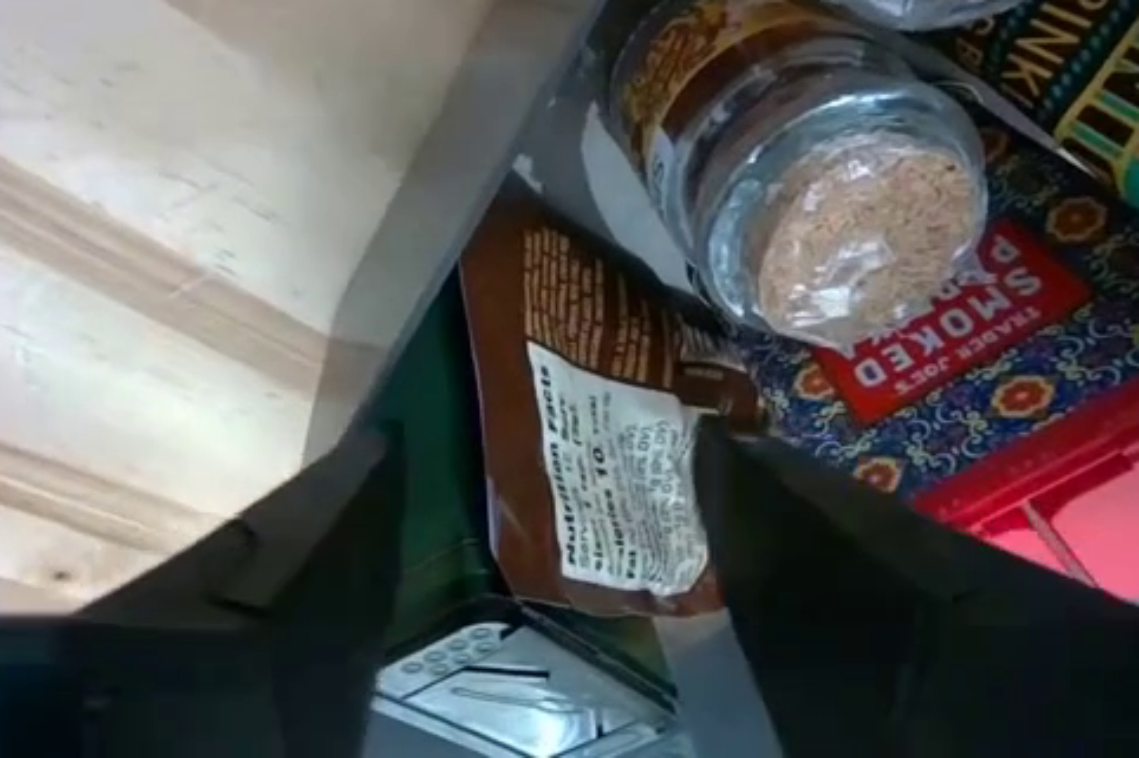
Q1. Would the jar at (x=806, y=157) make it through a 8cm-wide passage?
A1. Yep.

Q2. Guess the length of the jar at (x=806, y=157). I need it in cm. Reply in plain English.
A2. The real-world length of the jar at (x=806, y=157) comes to approximately 6.2cm.

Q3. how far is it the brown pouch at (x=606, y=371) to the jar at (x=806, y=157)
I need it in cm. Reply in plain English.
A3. Between the brown pouch at (x=606, y=371) and the jar at (x=806, y=157), the distance is 6.4cm.

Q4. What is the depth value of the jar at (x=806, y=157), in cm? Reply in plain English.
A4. The image puts the jar at (x=806, y=157) at a depth of 9.1cm.

